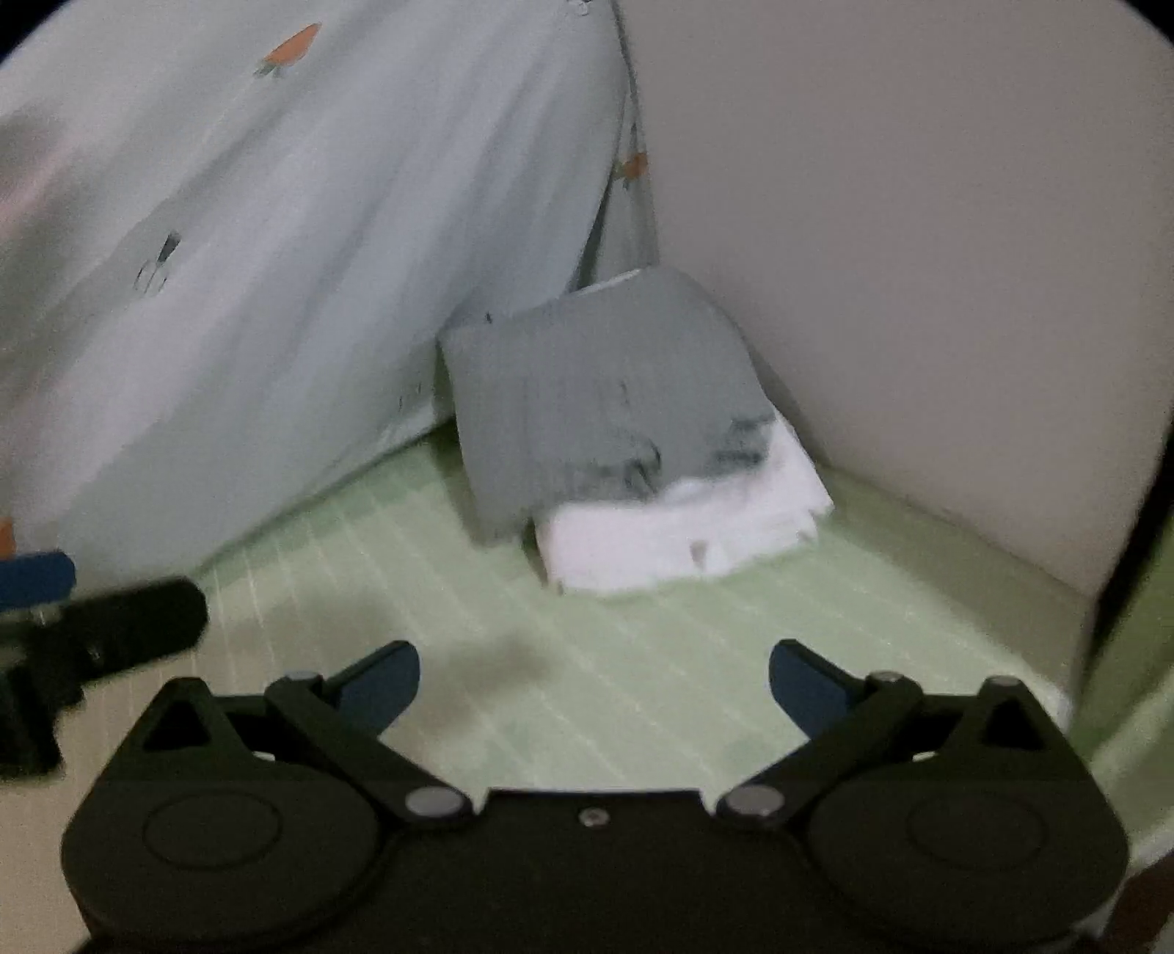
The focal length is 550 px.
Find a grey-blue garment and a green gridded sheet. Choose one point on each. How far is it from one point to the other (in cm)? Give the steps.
Grey-blue garment: at (621, 389), depth ~ 44.3 cm
Green gridded sheet: at (540, 687), depth ~ 34.6 cm
Gap across the image ~ 22.4 cm
Depth gap = 44.3 - 34.6 = 9.7 cm
Distance = sqrt(gap across the image**2 + depth gap**2) = sqrt(22.4**2 + 9.7**2) = 24.4 cm
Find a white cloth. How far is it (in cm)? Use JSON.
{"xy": [703, 528], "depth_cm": 39.6}
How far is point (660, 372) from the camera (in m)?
0.451
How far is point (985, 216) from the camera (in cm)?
26.4
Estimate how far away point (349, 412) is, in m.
0.491
